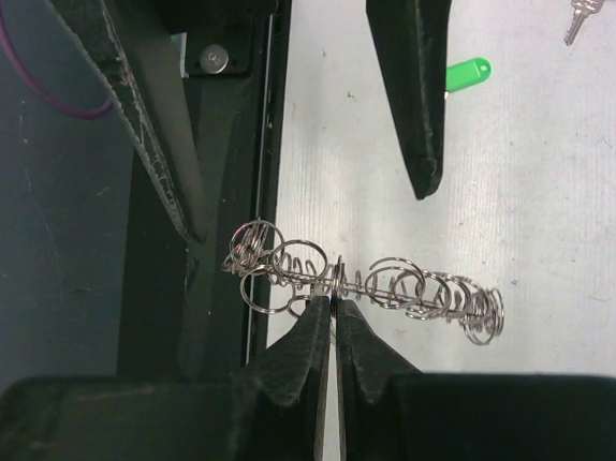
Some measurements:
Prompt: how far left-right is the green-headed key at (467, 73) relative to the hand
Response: right: 11.7 cm

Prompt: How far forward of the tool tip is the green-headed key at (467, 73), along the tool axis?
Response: 28.8 cm

